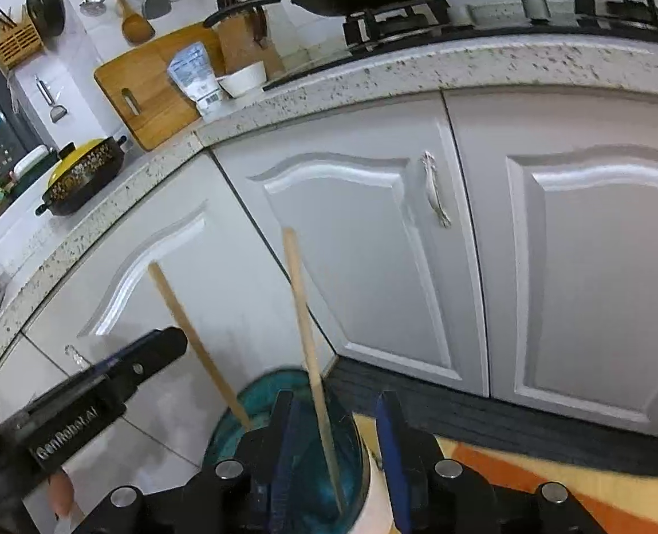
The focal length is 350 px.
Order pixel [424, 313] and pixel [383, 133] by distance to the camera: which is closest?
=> pixel [383, 133]
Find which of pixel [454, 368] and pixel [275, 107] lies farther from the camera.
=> pixel [454, 368]
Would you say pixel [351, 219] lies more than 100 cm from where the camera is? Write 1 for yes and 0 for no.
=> 0
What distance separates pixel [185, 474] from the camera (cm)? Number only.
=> 62.2
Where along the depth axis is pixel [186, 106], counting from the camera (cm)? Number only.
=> 81.0
